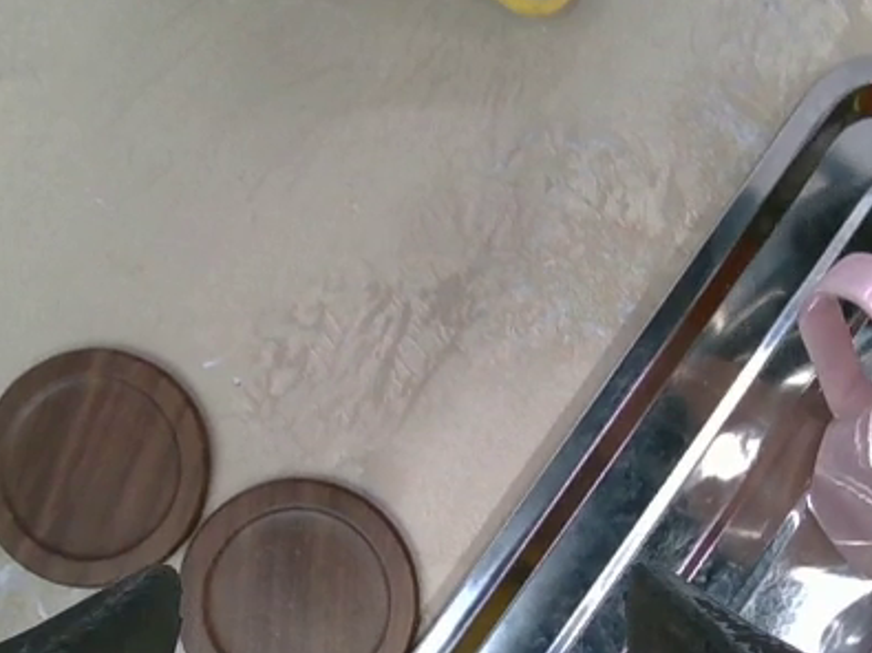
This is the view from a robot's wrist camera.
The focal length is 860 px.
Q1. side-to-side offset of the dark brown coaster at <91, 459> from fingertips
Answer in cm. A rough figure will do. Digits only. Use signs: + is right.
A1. -13

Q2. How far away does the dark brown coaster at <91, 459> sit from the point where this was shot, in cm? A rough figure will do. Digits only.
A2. 32

